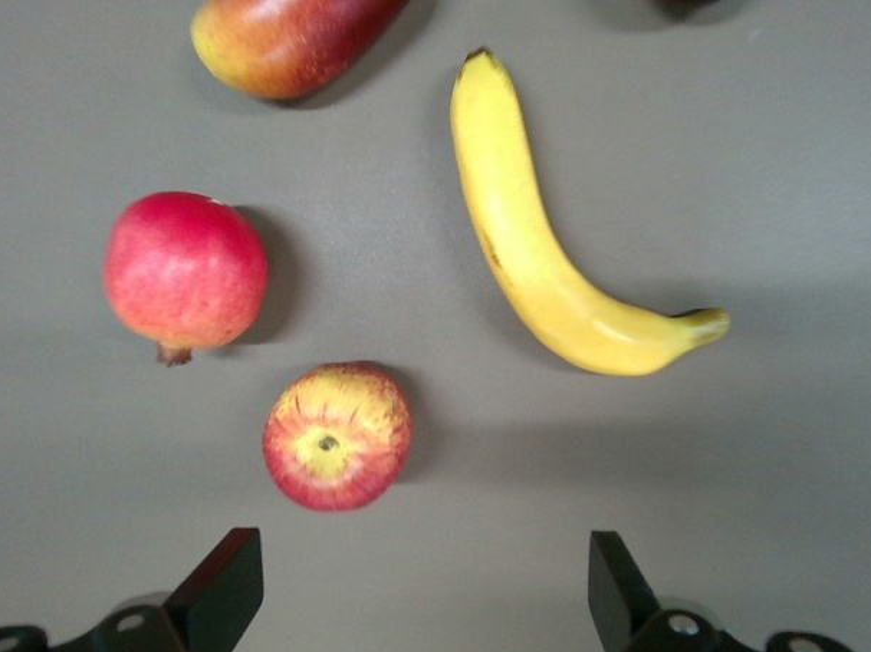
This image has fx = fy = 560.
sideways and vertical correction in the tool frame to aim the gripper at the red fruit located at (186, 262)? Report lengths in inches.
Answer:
left: 4.5 inches, up: 3.7 inches
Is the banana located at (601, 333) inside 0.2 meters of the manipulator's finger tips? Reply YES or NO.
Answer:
YES
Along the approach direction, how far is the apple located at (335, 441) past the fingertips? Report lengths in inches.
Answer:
4.0 inches
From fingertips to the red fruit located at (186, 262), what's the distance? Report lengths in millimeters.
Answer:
177 millimeters
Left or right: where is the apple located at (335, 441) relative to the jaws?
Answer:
left
